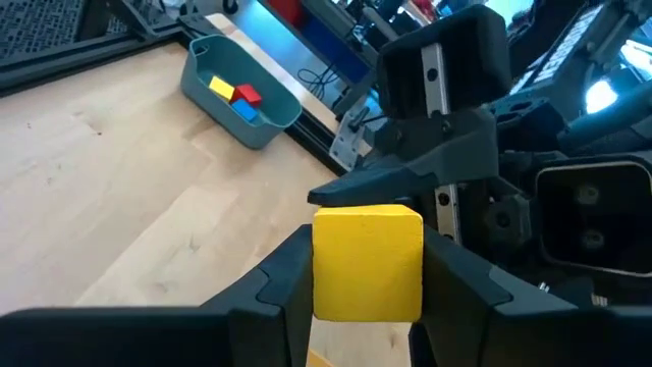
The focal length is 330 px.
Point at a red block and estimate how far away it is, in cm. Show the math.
Location: (246, 93)
Edges: (234, 92), (261, 98)
Apparent size = √((261 − 234)² + (98 − 92)²) = 28 px
True size ≈ 3.9 cm
Distance from the camera = focal length × true size / apparent size = 330 × 3.9 / 28 = 46.0 cm
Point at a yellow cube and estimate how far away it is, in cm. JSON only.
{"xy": [220, 87], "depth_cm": 42.9}
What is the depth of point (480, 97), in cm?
15.4
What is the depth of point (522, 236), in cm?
14.4
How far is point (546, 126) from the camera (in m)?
0.218
